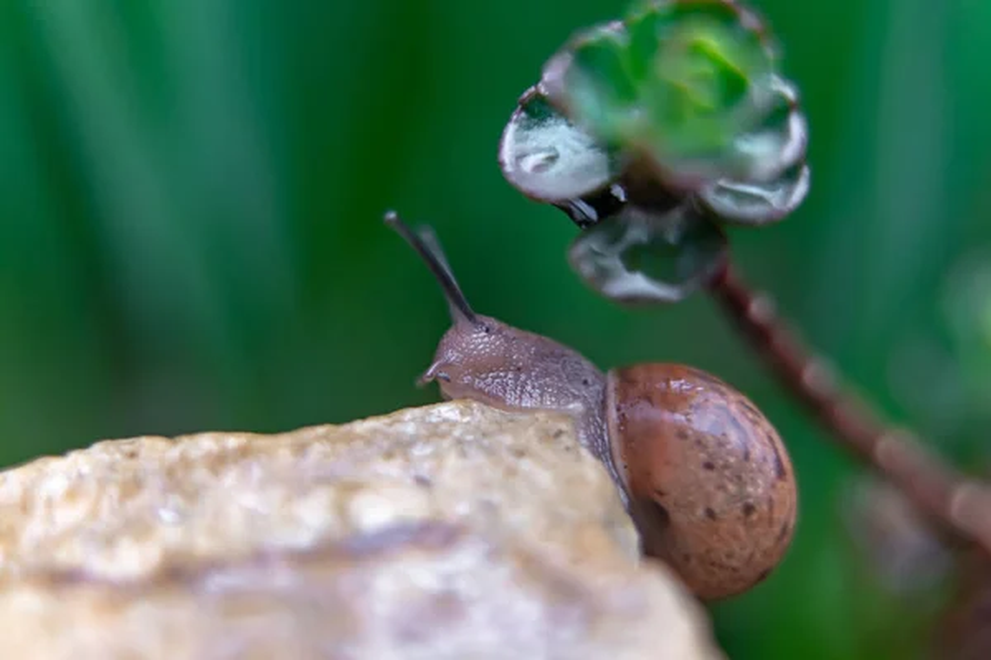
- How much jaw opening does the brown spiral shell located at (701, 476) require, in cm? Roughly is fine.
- Roughly 1cm
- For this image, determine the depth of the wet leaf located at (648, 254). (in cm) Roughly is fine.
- Roughly 8cm
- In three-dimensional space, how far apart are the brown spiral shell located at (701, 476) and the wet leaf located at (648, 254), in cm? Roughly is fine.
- Roughly 2cm
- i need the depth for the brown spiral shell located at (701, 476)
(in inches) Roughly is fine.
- Roughly 4in
